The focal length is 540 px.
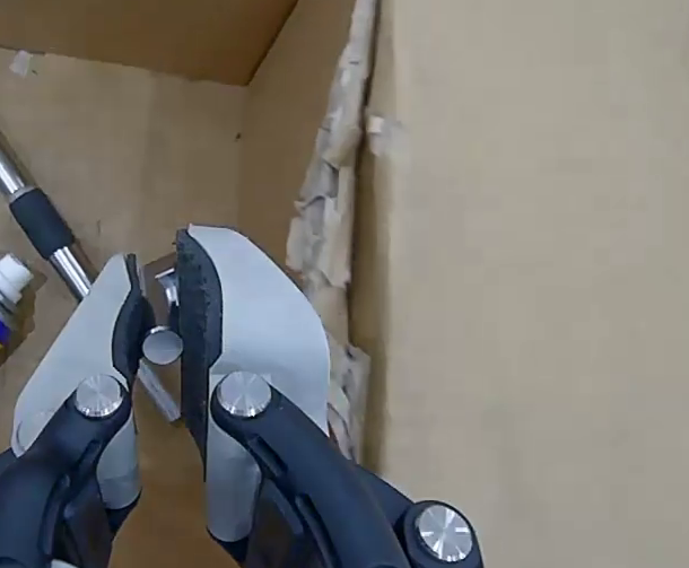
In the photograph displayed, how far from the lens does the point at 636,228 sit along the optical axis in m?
0.179

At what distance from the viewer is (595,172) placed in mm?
176

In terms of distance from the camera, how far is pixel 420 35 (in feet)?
0.527

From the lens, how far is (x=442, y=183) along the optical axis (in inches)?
6.26

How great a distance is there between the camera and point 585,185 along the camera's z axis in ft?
0.572

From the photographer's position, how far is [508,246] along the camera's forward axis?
16.5 cm

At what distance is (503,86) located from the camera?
168 millimetres
